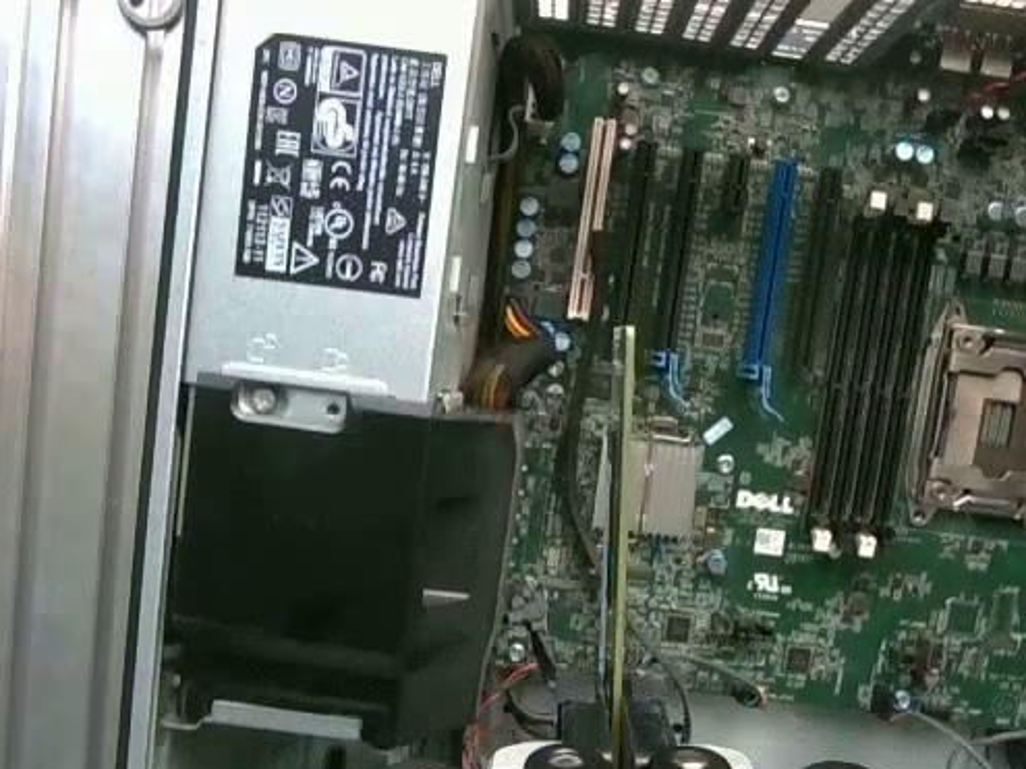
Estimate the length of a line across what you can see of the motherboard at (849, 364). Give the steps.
True size ≈ 29.2 cm
Opposite edges: (809, 704), (884, 70)
Size in the image = √((884 − 809)² + (704 − 70)²) = 638 px
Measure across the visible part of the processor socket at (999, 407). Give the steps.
True size ≈ 8.4 cm
Opposite edges: (985, 515), (1009, 332)
Size in the image = √((1009 − 985)² + (515 − 332)²) = 185 px
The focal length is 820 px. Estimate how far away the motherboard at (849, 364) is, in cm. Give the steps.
Depth = focal length × true size ÷ size in the image = 820 × 29.2 ÷ 638 = 37.5 cm
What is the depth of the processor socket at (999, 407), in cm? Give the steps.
Depth = focal length × true size ÷ size in the image = 820 × 8.4 ÷ 185 = 37.2 cm
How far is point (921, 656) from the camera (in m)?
0.374
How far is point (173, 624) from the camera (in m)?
0.229
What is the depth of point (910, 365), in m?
0.367
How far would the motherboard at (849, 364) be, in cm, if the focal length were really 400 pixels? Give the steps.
Depth = focal length × true size ÷ size in the image = 400 × 29.2 ÷ 638 = 18.3 cm
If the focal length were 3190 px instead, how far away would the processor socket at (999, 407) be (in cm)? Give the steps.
Depth = focal length × true size ÷ size in the image = 3190 × 8.4 ÷ 185 = 144.8 cm
